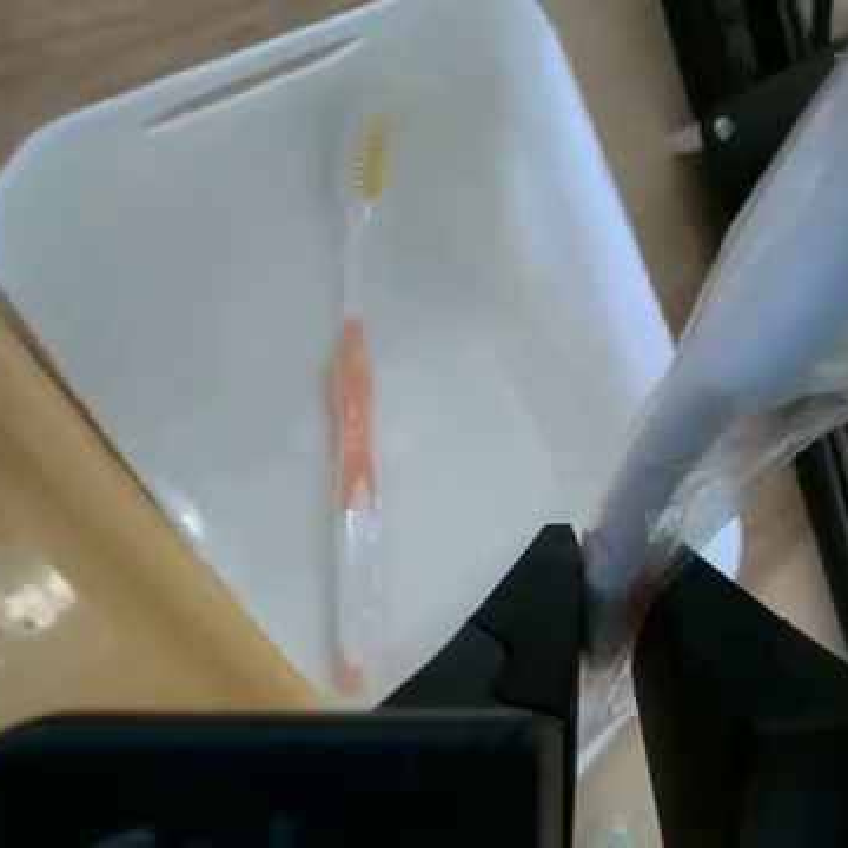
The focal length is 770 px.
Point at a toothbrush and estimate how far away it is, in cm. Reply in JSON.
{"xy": [361, 175], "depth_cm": 24.5}
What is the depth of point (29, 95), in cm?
18.9
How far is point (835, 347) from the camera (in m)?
0.08
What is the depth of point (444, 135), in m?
0.26
